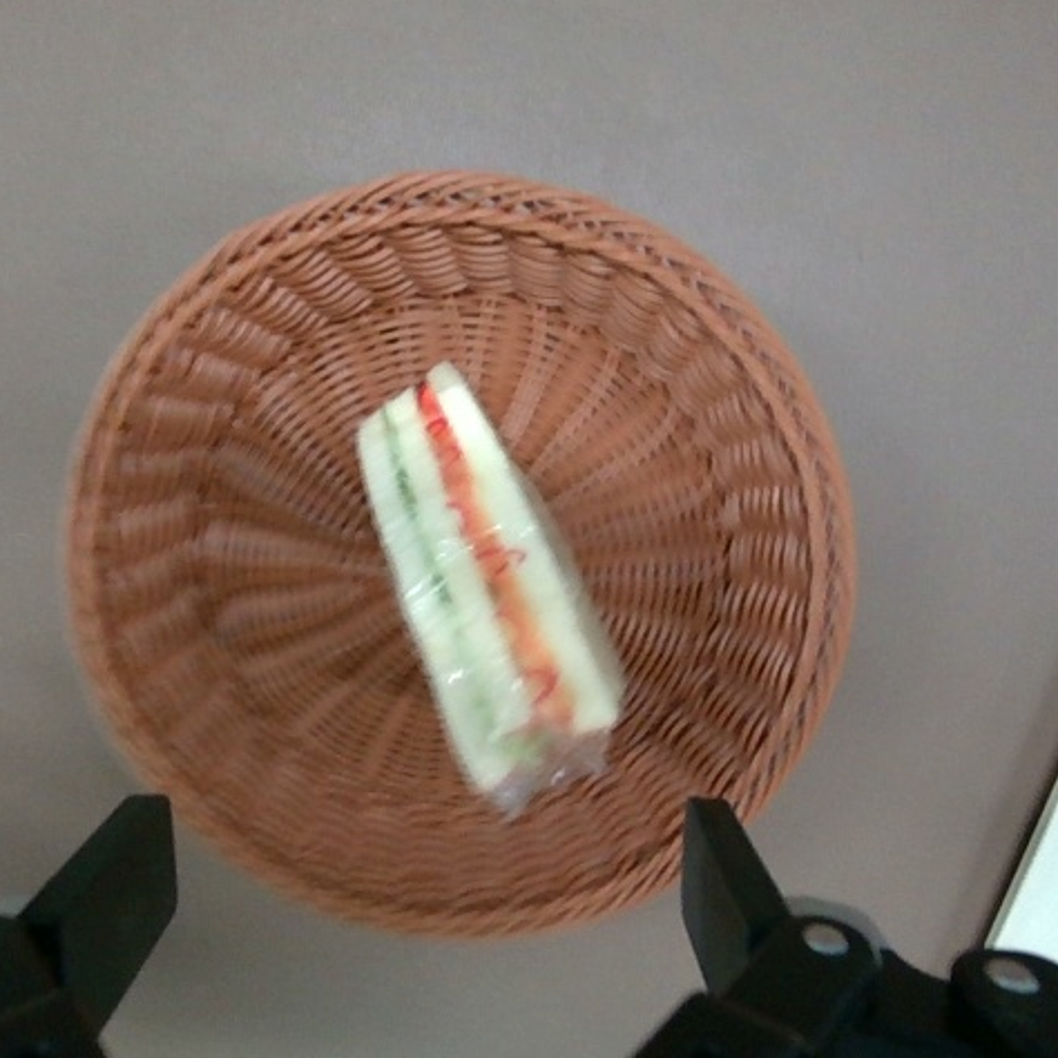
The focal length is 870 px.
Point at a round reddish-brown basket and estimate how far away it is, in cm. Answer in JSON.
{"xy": [248, 655], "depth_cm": 37.4}
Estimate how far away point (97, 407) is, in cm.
30.7
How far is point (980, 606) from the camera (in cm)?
37.2
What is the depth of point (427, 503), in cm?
29.6
